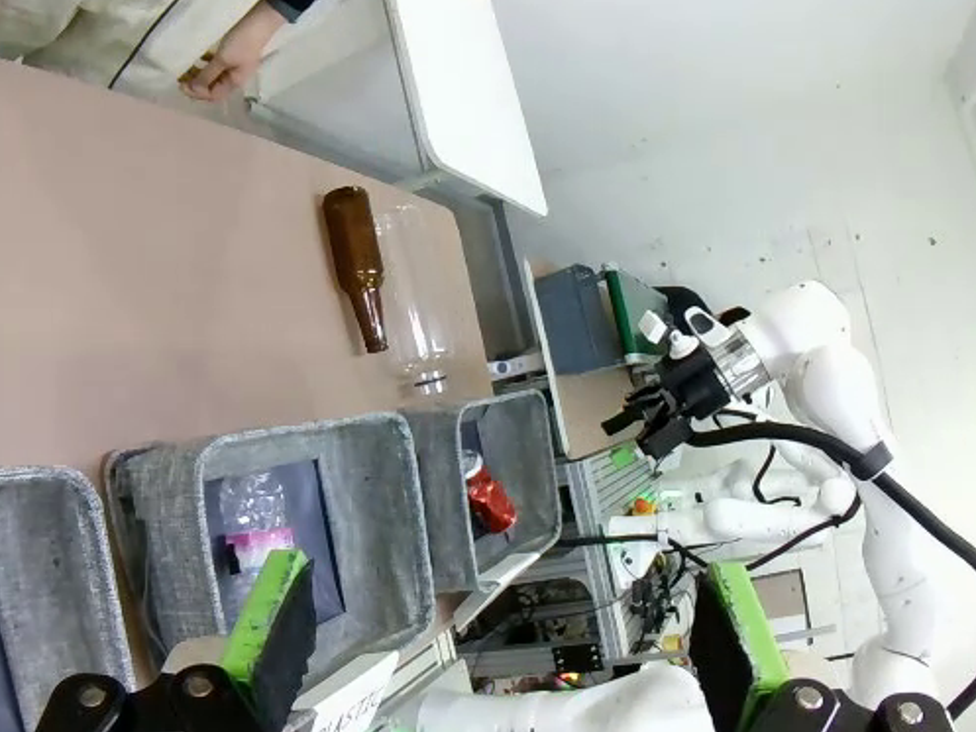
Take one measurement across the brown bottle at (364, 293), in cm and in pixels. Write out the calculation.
True size ≈ 19.6 cm
Endpoints: (343, 189), (377, 353)
Size in the image = √((377 - 343)² + (353 - 189)²) = 167 px
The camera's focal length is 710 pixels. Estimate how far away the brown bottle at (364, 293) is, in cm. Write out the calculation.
Distance from the camera = focal length · true size / size in the image = 710 · 19.6 / 167 = 83.3 cm
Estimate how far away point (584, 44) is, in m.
2.578
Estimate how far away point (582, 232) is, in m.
3.789
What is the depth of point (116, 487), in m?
0.485
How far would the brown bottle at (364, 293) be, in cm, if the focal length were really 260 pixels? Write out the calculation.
Distance from the camera = focal length · true size / size in the image = 260 · 19.6 / 167 = 30.5 cm
